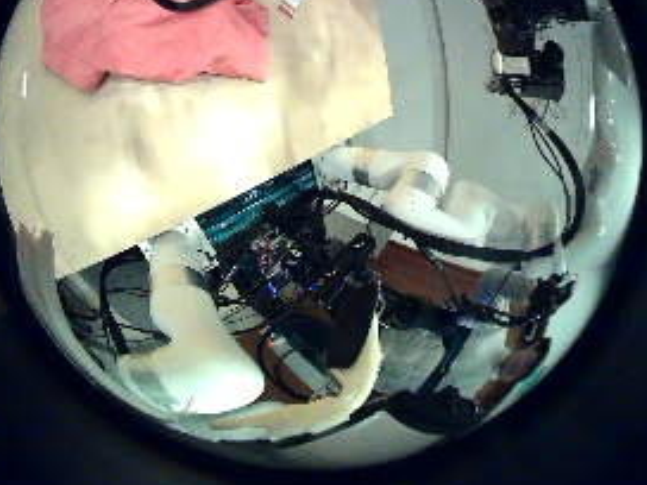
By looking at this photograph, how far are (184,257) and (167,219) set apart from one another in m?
0.072

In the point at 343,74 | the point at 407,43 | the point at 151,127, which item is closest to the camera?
the point at 151,127

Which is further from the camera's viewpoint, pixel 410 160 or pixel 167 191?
pixel 410 160

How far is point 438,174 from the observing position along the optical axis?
0.289 m

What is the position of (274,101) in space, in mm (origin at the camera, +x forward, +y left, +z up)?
(257, 96, 254)

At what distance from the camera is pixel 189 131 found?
0.660 ft

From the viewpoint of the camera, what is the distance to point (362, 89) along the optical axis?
389mm

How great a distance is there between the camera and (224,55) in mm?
132

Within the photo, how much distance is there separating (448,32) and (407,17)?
0.247 metres

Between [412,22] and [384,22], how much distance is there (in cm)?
18.1

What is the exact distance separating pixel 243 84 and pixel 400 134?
113.9 centimetres

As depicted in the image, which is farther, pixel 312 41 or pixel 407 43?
pixel 407 43

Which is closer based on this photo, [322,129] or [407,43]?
[322,129]

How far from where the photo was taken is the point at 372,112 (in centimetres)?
46.9

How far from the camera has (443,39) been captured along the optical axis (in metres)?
0.387

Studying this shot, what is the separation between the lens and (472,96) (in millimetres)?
564

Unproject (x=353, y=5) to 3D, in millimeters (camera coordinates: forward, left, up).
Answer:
(191, -107, 623)

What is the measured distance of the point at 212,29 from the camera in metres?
0.101

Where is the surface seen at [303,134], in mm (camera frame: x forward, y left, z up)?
(344, 45, 230)

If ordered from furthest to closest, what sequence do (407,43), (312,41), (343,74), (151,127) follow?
1. (407,43)
2. (343,74)
3. (312,41)
4. (151,127)

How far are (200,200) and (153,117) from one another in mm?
162

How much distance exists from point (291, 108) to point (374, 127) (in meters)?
1.053

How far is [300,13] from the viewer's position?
0.153 m
